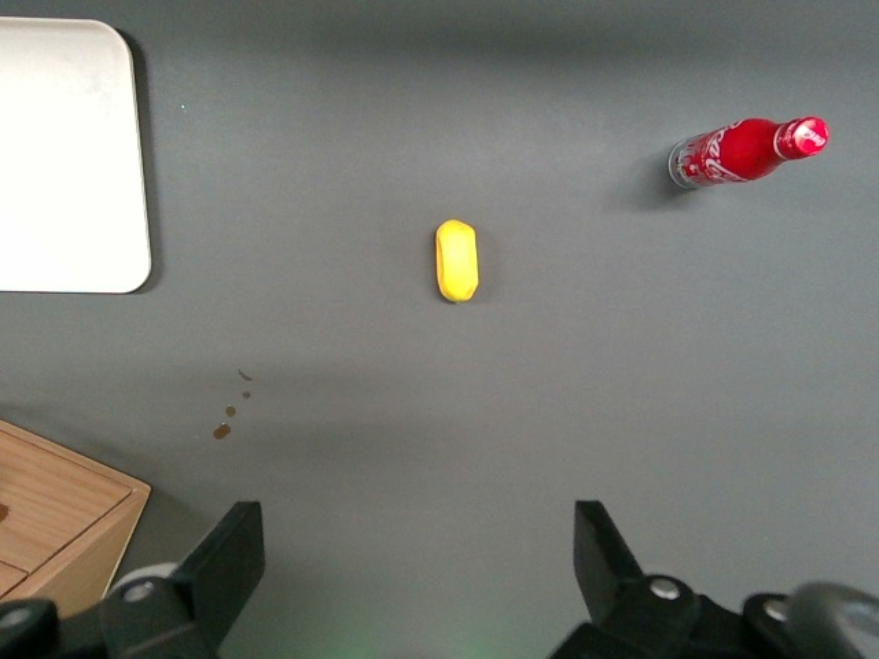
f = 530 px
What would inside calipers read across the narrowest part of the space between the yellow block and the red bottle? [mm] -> 205
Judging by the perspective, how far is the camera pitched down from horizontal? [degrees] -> 78
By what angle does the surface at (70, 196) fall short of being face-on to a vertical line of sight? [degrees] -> 0
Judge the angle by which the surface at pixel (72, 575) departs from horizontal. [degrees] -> 90
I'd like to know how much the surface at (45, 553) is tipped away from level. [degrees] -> 88
